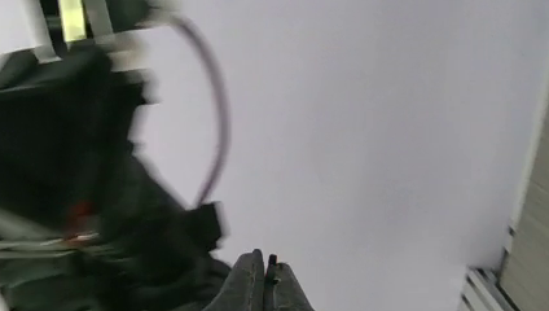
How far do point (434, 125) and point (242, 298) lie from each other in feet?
1.995

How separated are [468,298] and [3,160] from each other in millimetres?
669

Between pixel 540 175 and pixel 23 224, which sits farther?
pixel 540 175

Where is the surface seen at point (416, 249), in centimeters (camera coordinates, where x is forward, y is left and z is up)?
(73.0, -18.7, -12.4)

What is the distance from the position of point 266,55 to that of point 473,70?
24.2 centimetres

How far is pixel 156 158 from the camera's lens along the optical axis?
2.195 ft

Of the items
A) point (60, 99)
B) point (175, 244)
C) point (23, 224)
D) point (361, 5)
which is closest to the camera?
point (23, 224)

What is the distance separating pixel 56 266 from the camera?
325 mm

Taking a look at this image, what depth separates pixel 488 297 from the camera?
68.3 cm

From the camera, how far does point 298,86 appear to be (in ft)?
2.145

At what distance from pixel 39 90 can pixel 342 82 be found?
45.6cm

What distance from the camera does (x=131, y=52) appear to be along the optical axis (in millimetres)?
316

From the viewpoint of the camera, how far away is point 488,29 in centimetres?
64.7

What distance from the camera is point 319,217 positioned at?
70.6 cm

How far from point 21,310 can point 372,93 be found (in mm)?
458

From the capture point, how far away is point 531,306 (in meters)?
0.591

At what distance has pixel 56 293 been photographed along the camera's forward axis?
32.5 centimetres

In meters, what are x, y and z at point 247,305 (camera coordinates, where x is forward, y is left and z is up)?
(0.103, 0.005, -0.028)

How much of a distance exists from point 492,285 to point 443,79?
26.5 centimetres

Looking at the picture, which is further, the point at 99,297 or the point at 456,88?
the point at 456,88

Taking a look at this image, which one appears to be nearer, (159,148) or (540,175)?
(540,175)

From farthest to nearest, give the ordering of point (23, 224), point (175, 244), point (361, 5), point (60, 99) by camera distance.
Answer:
point (361, 5)
point (175, 244)
point (60, 99)
point (23, 224)

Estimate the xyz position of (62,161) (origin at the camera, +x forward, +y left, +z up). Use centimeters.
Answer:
(24.4, 9.2, -0.3)
